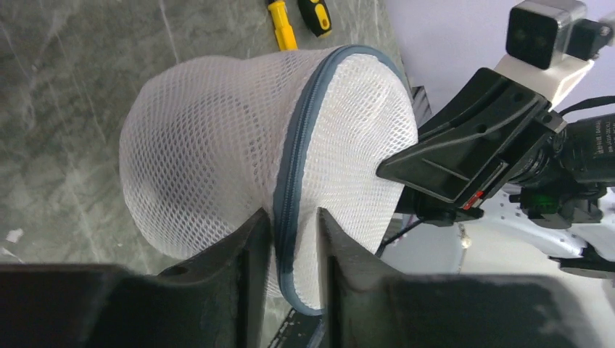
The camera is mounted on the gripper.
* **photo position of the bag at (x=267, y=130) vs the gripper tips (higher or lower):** higher
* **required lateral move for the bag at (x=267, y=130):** left
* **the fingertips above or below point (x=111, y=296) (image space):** above
